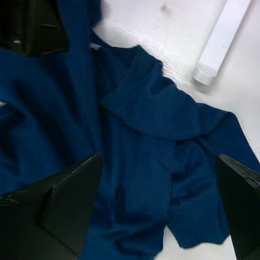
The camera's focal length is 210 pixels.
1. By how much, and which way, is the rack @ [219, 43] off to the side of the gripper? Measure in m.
0.079m to the right, approximately.
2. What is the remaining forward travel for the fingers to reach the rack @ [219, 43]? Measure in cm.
About 18.4cm.
